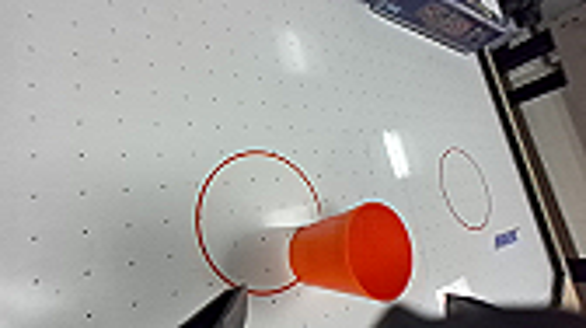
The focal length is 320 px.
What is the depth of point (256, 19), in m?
0.353
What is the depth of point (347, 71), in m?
0.412
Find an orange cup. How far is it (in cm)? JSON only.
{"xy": [357, 259], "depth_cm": 29.2}
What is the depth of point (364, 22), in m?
0.464
